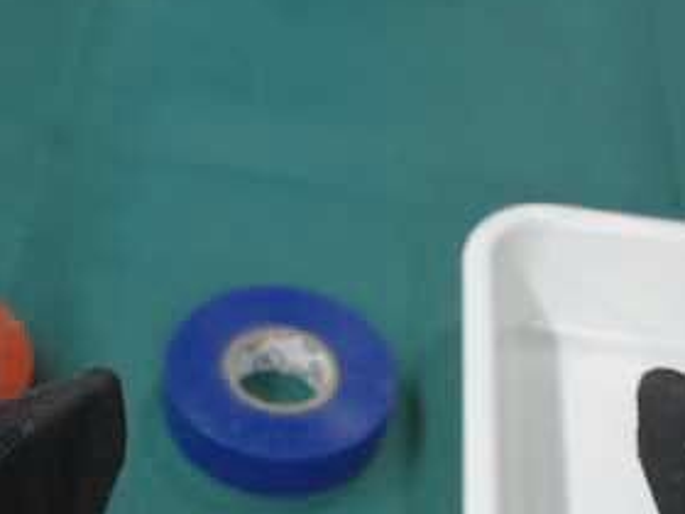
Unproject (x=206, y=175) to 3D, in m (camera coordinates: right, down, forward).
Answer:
(-0.049, -0.029, 0.578)

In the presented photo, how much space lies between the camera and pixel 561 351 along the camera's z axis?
53.8cm

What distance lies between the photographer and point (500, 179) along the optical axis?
59.9 cm

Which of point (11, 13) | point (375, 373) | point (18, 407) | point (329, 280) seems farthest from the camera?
point (11, 13)

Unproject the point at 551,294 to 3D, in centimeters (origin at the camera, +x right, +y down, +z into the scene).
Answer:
(7.1, 1.3, 53.7)

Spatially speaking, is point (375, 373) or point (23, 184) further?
point (23, 184)

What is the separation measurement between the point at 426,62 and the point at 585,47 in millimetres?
72

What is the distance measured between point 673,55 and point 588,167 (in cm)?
9.2

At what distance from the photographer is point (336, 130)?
60.6cm

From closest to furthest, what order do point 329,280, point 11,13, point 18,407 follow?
1. point 18,407
2. point 329,280
3. point 11,13

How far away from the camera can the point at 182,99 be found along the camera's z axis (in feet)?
1.991

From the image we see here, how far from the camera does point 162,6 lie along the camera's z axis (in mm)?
646

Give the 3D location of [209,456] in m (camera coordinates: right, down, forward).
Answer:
(-0.040, 0.060, 0.475)

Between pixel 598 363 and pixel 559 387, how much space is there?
0.063ft

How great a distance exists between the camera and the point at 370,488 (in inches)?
19.16

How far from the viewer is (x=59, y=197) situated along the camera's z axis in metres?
0.560

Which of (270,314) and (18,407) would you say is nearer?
(18,407)

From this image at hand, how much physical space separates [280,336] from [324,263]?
0.055 meters

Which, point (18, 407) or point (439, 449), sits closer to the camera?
point (18, 407)

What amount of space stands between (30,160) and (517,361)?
188 mm

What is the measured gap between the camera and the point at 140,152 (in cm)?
58.2

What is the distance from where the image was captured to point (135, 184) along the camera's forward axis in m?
0.570

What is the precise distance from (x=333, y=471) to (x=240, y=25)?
23.1 centimetres
